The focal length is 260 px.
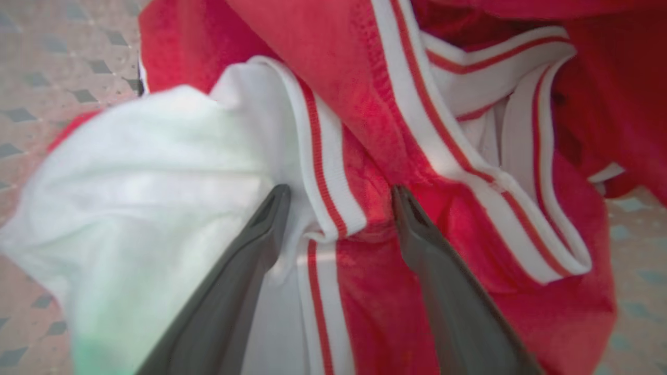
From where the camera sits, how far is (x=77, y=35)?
74 mm

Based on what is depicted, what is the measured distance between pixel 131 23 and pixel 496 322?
0.470 ft

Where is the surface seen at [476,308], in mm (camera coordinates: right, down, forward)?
(34, 30, 58)

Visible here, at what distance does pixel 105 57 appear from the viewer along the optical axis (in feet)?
0.278

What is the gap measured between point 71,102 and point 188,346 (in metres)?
0.090

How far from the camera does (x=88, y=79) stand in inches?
3.29

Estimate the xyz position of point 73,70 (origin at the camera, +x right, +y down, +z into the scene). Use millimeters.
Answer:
(-84, -36, 78)

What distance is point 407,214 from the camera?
87 millimetres

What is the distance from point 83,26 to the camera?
7.4 centimetres

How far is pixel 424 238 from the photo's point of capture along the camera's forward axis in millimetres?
79

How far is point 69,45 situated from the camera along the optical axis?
0.073 m

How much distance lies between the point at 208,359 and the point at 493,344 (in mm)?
60

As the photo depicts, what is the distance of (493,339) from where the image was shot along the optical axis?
5.2cm

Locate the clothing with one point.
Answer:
[468,245]
